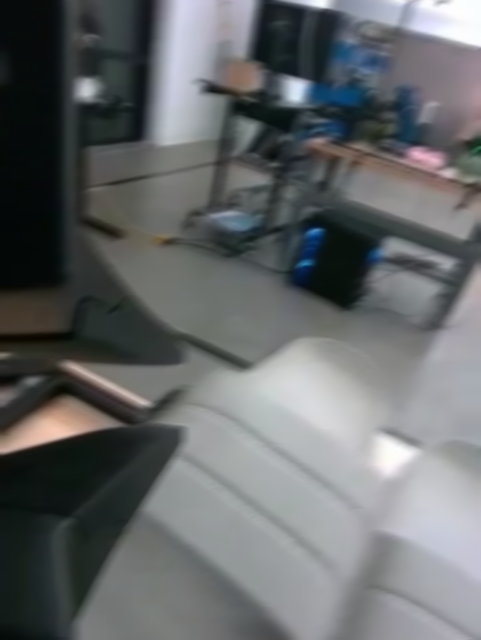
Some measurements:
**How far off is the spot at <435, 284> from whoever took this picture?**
310 cm

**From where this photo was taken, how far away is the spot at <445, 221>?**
293 cm

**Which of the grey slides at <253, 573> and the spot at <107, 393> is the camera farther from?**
the spot at <107, 393>

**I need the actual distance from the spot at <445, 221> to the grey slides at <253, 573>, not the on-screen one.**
320 cm

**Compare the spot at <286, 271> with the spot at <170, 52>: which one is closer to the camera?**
the spot at <286, 271>

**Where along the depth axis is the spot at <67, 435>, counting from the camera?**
43 cm

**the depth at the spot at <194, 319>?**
235 cm

